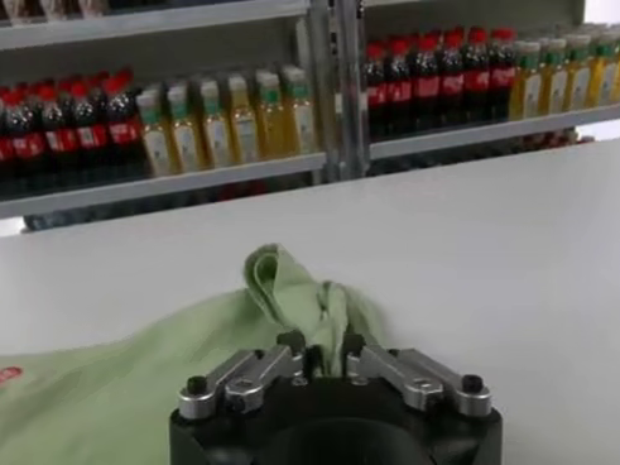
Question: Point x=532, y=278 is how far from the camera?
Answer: Around 33.9 cm

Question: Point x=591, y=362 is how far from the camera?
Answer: Around 25.5 cm

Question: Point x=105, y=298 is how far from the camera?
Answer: Around 37.1 cm

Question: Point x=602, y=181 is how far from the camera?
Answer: Around 51.2 cm

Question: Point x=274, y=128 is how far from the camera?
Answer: Around 103.3 cm

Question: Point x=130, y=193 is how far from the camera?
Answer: Around 98.8 cm

